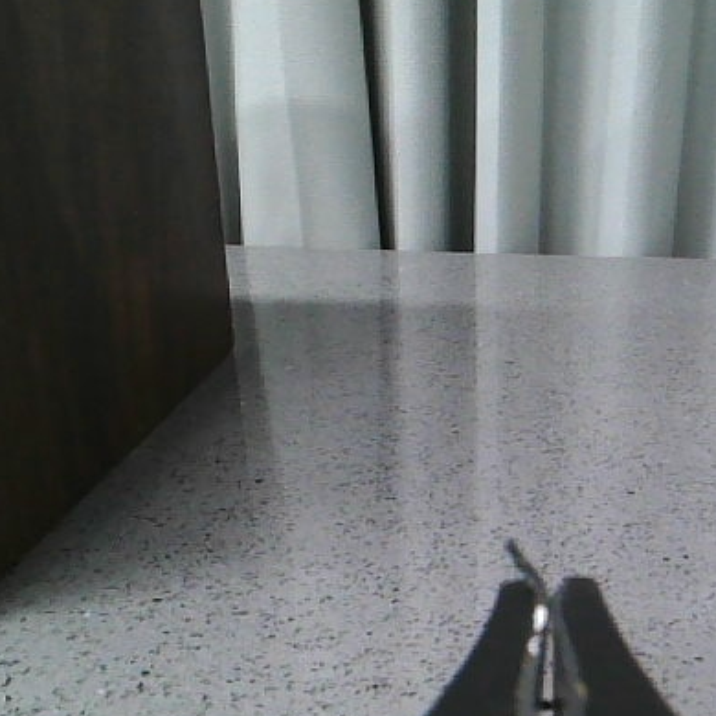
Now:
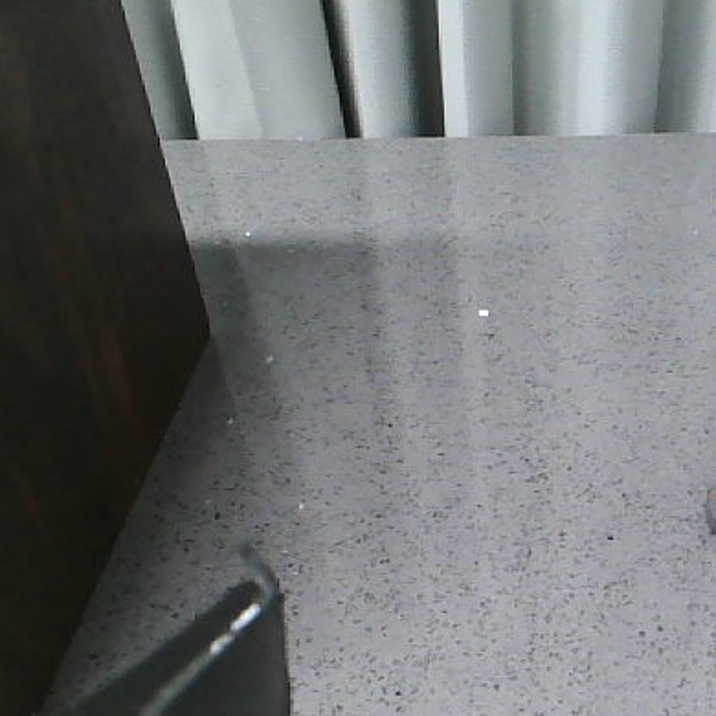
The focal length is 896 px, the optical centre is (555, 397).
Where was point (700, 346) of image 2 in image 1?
out of view
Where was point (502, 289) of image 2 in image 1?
[523, 336]
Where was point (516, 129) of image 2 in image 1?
[541, 251]
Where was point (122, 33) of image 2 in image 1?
[198, 28]
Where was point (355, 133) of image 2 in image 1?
[390, 248]
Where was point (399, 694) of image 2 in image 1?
[396, 590]
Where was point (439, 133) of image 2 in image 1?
[469, 250]
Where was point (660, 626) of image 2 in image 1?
[685, 555]
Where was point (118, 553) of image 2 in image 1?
[109, 479]
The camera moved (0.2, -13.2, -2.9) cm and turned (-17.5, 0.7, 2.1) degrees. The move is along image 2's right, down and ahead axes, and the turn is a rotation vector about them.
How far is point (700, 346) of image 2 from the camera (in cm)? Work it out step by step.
Same point in image 1: out of view, so can't triangulate
Depth: about 49.2 cm
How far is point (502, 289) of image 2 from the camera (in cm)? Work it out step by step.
Same point in image 1: (523, 336)
Lens distortion: small
Corrected for the turn = (523, 336) rotated by (17.5, -0.7, -2.1) degrees = (502, 47)
Shift in y = 47 - 289 = -242 px
Pixels from centre = 47 - 397 = -350 px
Depth = (focal length * move down - pixels from centre * move ahead) / shift = (896 * (-13.2) - (-350) * (-2.9)) / (-242) = (-11827.2 - 1015) / (-242) = -12842.2 / (-242) = 53.1 cm
